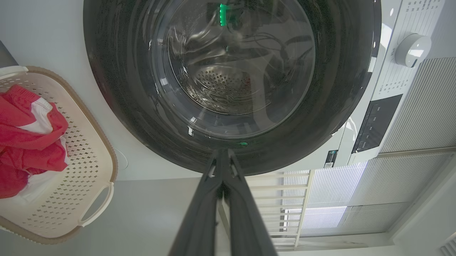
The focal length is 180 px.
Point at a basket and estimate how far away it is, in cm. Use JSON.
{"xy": [46, 220], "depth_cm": 32.3}
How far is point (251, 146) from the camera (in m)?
0.418
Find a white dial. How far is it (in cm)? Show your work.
Location: (412, 51)
Opposite edges: (408, 67), (418, 34)
Apparent size = √((418 − 408)² + (67 − 34)²) = 34 px
Physical size ≈ 5.9 cm
Distance = focal length × physical size / apparent size = 180 × 5.9 / 34 = 31.2 cm
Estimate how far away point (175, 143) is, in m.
0.425
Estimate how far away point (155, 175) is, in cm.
54.9
